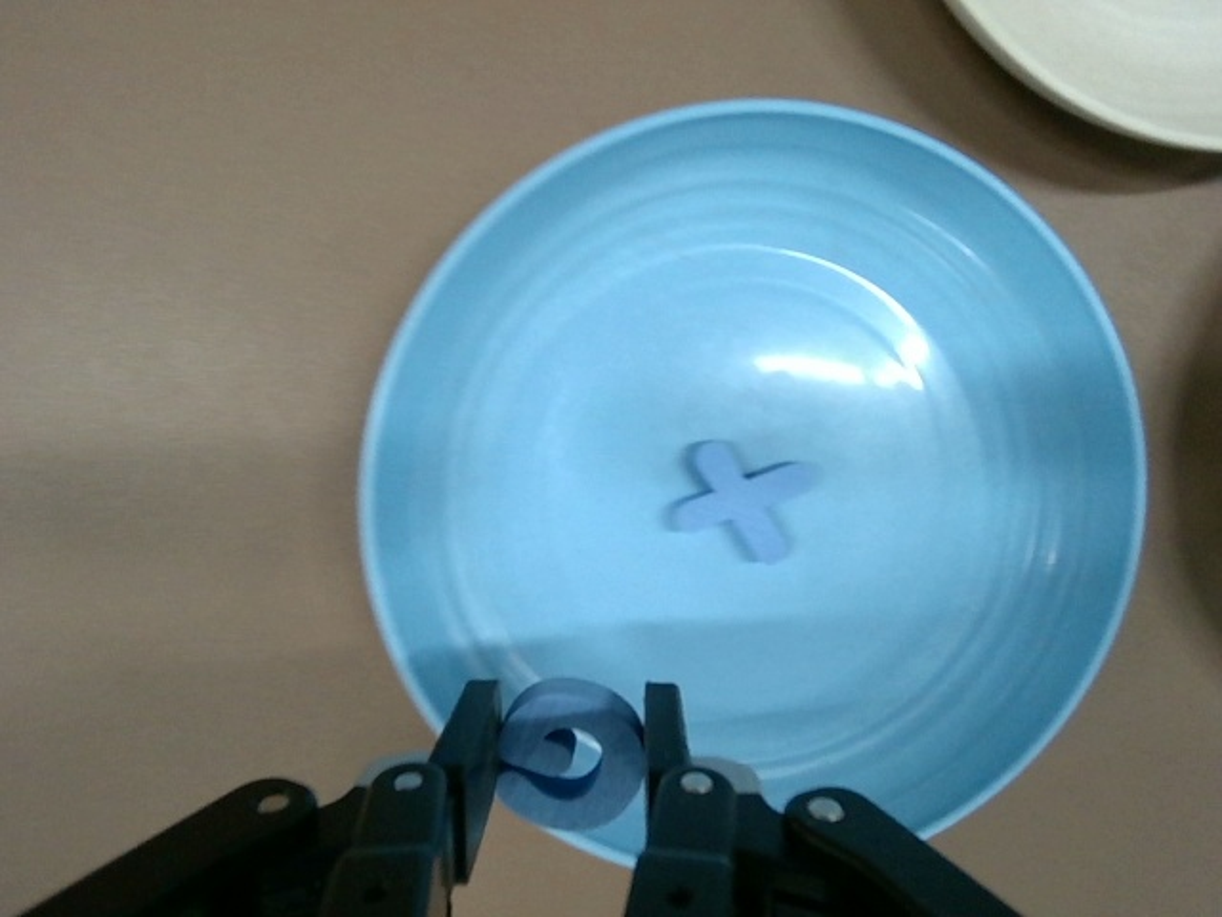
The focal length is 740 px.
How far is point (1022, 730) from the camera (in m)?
0.195
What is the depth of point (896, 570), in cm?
20.8
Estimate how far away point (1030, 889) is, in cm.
22.7
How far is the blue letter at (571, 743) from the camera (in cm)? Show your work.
Physical size ≈ 3.0 cm
Endpoints: (571, 679), (571, 830)
Apparent size = 830 - 679 = 151 px
Depth = focal length · physical size / apparent size = 740 · 3.0 / 151 = 14.7 cm
